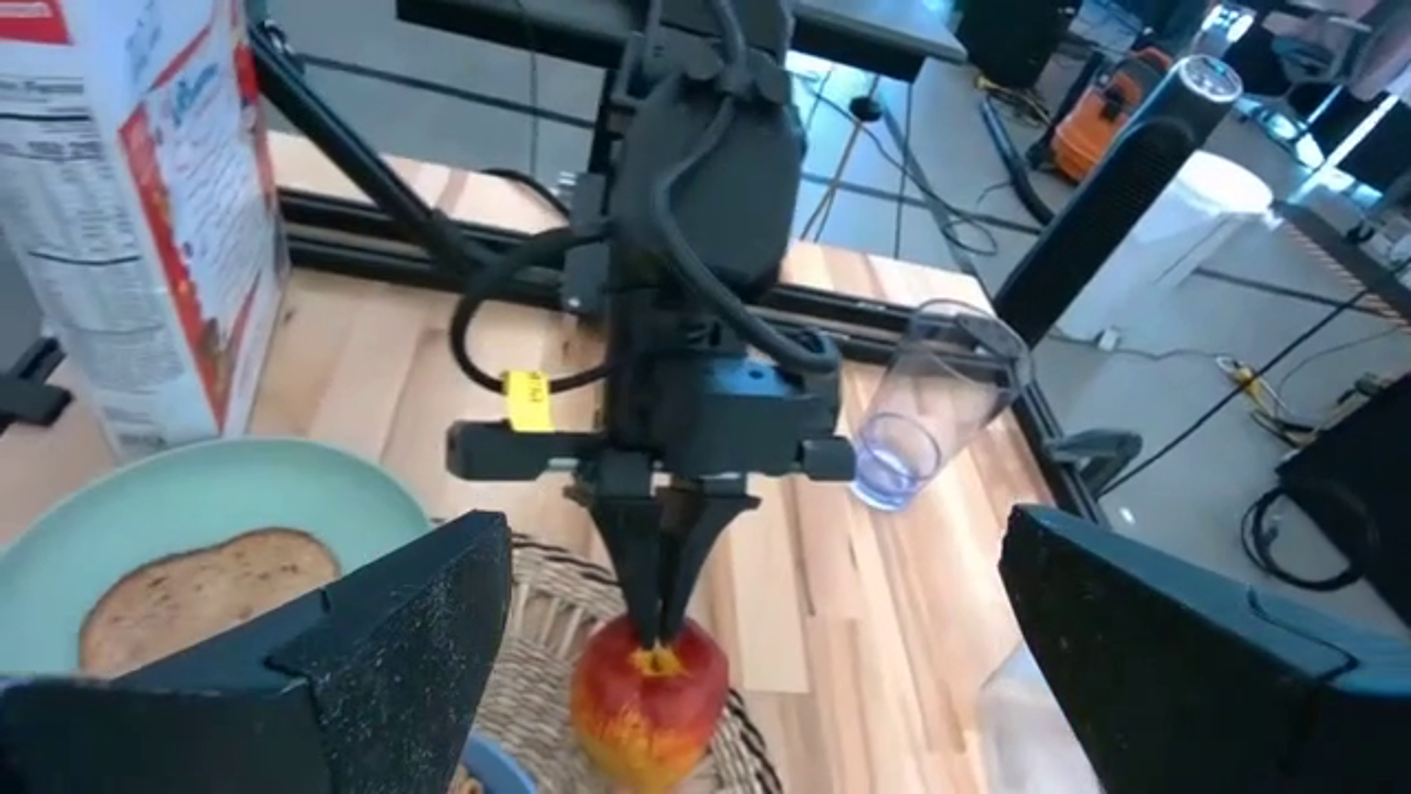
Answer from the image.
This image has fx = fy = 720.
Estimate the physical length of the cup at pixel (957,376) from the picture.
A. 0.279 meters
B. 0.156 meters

B

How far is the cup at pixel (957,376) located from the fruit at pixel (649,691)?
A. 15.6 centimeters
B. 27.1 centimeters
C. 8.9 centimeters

B

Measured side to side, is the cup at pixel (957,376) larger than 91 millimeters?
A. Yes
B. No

B

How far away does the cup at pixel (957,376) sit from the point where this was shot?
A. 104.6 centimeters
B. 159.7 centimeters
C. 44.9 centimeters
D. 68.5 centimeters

C

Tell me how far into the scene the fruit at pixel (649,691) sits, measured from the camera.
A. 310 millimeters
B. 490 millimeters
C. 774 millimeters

A

